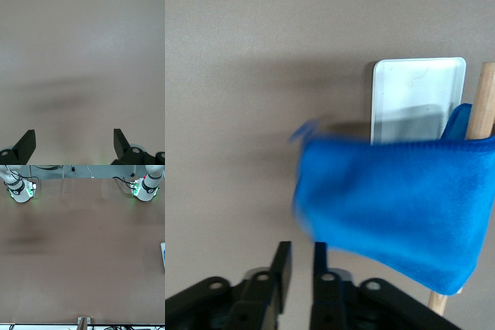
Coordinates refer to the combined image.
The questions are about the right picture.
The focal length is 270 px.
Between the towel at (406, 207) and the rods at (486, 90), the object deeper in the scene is the towel.
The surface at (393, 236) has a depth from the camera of 23 cm.
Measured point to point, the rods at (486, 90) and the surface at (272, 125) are 20 cm apart.
